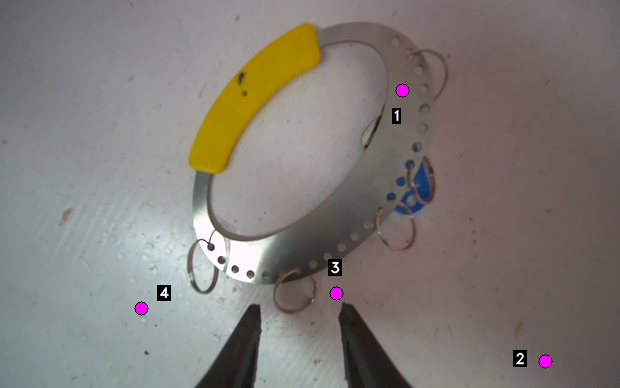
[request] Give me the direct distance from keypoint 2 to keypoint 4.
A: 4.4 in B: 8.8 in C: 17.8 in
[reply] B: 8.8 in
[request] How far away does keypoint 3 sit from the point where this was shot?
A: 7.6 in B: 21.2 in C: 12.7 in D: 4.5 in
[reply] D: 4.5 in
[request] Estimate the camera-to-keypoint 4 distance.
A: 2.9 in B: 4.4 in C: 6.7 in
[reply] B: 4.4 in
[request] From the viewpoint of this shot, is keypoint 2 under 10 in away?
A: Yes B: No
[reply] A: Yes
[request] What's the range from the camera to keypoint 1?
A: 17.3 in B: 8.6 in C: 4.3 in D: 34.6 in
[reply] C: 4.3 in
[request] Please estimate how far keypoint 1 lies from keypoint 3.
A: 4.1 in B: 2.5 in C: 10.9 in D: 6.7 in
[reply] A: 4.1 in
